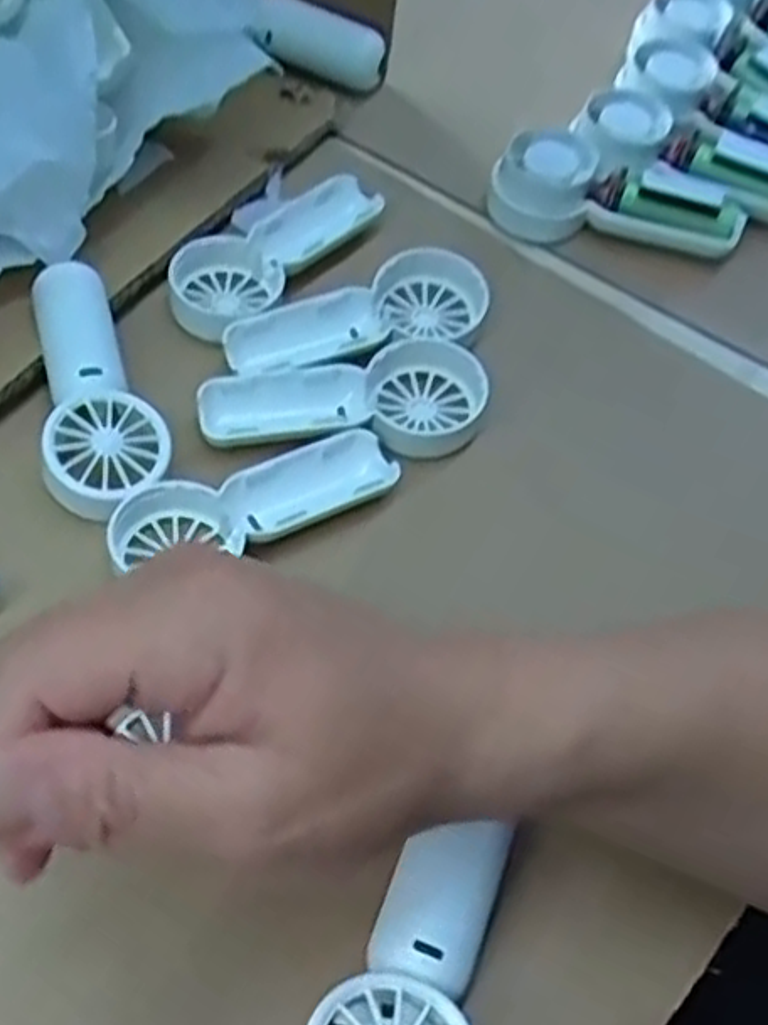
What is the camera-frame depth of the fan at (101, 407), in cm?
40.2
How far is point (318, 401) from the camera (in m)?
0.402
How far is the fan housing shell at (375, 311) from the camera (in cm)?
43.4
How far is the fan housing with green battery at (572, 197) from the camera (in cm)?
47.7
